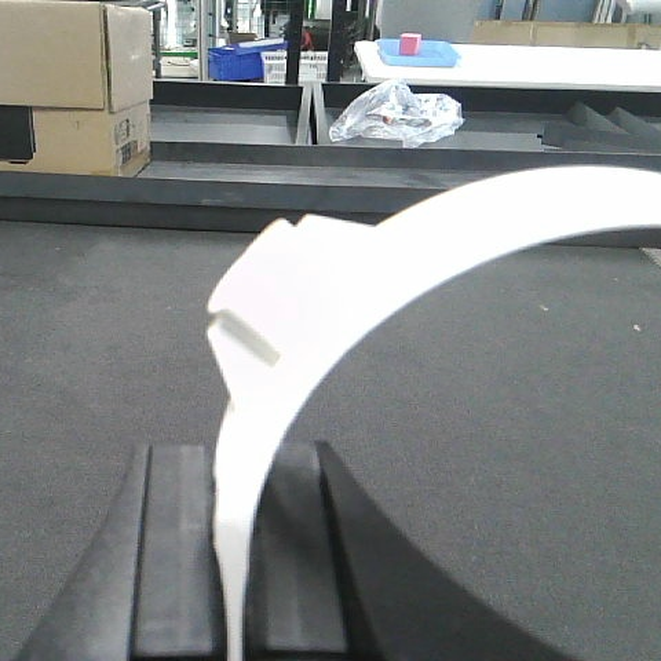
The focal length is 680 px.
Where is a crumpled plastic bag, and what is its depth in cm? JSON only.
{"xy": [397, 112], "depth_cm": 162.6}
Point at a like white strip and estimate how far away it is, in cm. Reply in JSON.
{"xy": [453, 227], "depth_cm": 9.7}
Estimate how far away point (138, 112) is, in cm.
108.1
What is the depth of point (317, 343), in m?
0.093
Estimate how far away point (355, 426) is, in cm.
62.3
